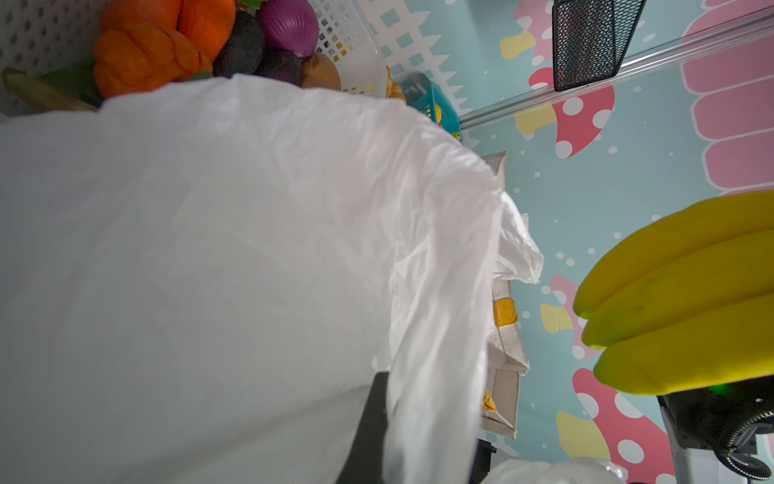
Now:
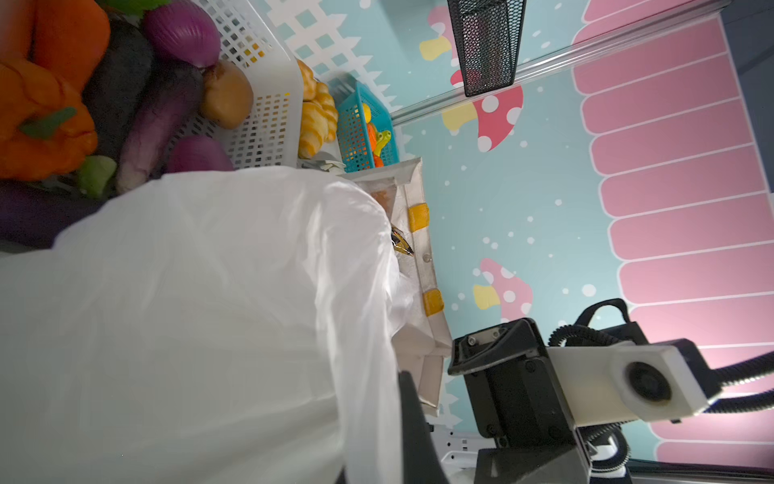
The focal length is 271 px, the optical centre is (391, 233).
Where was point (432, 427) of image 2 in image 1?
[493, 449]
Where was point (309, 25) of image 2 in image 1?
[392, 24]
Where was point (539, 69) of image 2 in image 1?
[639, 66]
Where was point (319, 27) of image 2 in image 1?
[401, 26]
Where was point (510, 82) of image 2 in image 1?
[612, 75]
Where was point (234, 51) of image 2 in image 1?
[327, 45]
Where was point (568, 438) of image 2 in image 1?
moved
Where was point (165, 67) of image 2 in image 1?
[272, 54]
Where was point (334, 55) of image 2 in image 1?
[411, 55]
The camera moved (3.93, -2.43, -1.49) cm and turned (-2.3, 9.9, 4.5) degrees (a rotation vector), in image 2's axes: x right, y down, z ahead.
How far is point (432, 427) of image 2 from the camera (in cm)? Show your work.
In image 1: (493, 449)
Lens distortion: small, but non-square pixels can throw off triangulation
Depth by eye ≈ 53.1 cm
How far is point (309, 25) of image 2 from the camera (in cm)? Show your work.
In image 1: (392, 24)
Lens distortion: small, but non-square pixels can throw off triangulation
Depth by eye ≈ 50.5 cm
